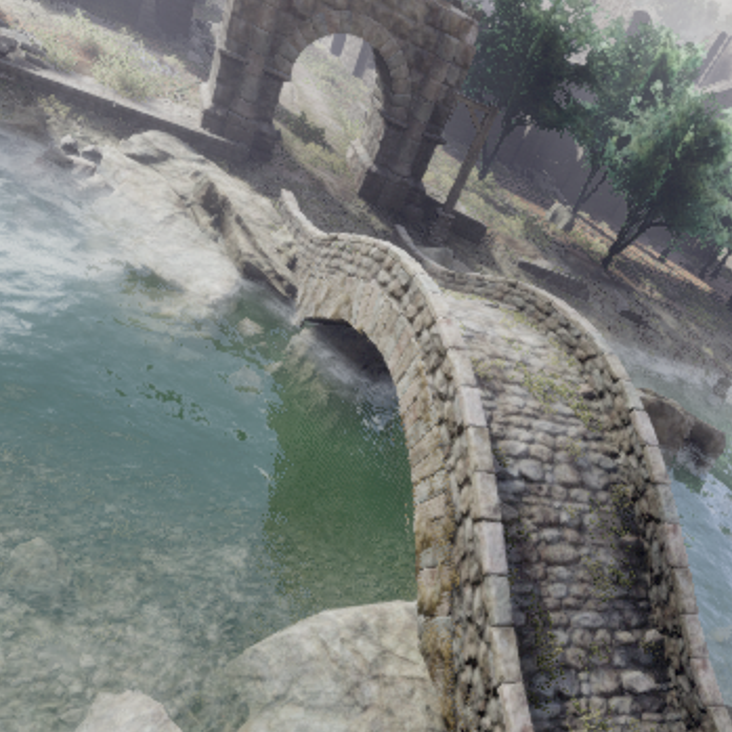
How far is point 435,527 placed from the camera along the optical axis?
9.98 meters

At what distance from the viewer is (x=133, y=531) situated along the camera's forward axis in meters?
11.3

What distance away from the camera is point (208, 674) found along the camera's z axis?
9.22m

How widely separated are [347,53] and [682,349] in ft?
93.8

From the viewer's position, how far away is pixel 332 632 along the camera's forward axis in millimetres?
9263

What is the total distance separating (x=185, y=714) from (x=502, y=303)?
37.3ft

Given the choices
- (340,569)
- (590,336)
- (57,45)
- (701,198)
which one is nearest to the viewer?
(340,569)

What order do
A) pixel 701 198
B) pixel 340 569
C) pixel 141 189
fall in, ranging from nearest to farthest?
1. pixel 340 569
2. pixel 141 189
3. pixel 701 198

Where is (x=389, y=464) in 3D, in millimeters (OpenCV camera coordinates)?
(573, 2462, 16090)

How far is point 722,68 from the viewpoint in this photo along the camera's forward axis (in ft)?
185

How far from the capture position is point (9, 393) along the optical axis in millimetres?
13201

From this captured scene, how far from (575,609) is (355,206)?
59.0 ft

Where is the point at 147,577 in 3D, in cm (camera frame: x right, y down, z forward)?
(-351, 344, 1050)

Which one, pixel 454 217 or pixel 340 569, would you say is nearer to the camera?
pixel 340 569

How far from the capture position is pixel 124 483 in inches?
483

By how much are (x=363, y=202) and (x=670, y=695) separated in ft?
63.5

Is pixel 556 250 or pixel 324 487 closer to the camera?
pixel 324 487

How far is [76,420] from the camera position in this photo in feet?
43.3

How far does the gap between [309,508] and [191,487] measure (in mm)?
2385

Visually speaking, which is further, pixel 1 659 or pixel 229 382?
pixel 229 382

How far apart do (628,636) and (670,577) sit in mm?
1258

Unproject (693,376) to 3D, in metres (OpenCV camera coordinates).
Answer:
(15.04, 0.63, 30.64)

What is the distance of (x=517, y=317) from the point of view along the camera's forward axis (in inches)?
588
